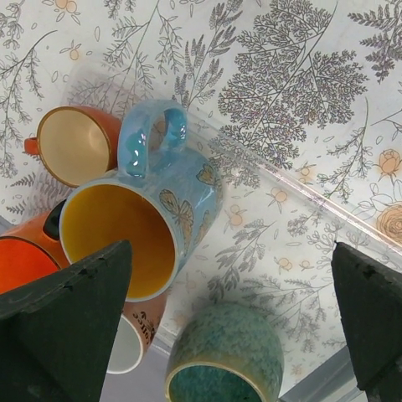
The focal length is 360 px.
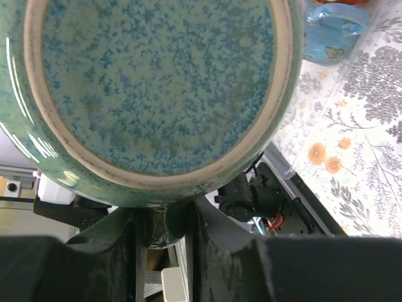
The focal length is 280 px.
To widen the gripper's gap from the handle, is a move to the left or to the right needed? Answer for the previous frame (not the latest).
right
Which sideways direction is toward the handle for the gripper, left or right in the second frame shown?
right
